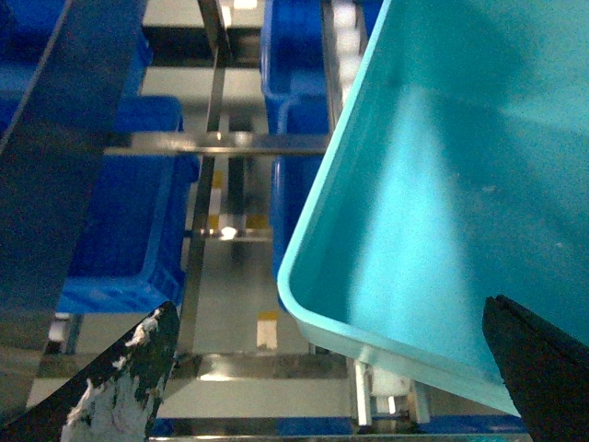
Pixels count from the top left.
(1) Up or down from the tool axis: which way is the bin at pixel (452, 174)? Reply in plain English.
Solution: You'd move down.
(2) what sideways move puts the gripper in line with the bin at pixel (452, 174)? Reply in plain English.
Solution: Something like 103 millimetres right.
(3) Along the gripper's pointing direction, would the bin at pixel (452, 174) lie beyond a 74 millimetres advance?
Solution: yes
